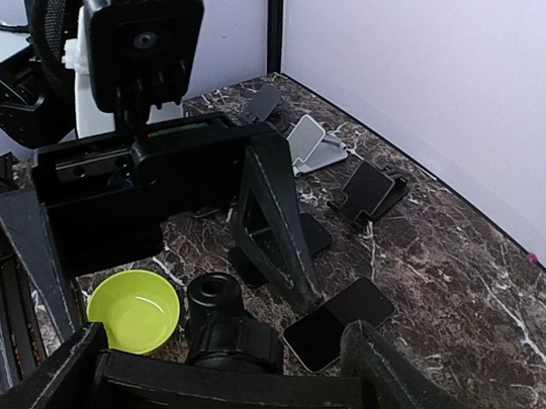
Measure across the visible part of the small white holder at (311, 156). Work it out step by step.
Physical size ≈ 10.1 cm
Edge pixels: (304, 115), (322, 167)
Apparent size = √((322 - 304)² + (167 - 115)²) = 55 px
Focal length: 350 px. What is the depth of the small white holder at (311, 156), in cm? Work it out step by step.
Depth = focal length × physical size / apparent size = 350 × 10.1 / 55 = 64.3 cm
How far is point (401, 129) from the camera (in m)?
0.654
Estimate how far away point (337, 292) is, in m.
0.430
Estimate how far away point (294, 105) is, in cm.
78.0
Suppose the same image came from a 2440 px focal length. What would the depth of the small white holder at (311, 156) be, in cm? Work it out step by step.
Depth = focal length × physical size / apparent size = 2440 × 10.1 / 55 = 448.1 cm
